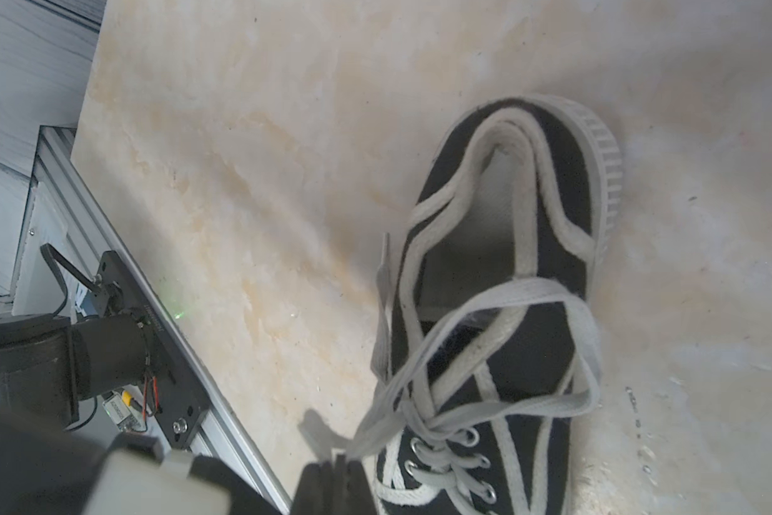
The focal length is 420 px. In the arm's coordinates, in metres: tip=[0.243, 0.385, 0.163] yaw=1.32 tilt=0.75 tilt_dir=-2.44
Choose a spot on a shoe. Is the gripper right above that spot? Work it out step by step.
Shoe: pixel (488, 335)
Going straight down, the gripper lands at: (453, 373)
Error right in the picture ≈ 0.012 m
Error up in the picture ≈ 0.014 m
Picture right, in the arm's axes = (cos(yaw), sin(yaw)) = (cos(1.32), sin(1.32)) = (0.248, 0.969)
Picture up, in the arm's axes = (-sin(yaw), cos(yaw)) = (-0.969, 0.248)
Move = error right · picture right + error up · picture up = 0.012 · (0.248, 0.969) + 0.014 · (-0.969, 0.248) = (-0.011, 0.015) m
New position = tip + move = (0.243, 0.385) + (-0.011, 0.015) = (0.232, 0.400) m
Length of the move = √((-0.011)² + 0.015²) = 0.019 m
Lined up (within 0.02 m)? 0.019 < 0.02, so yes
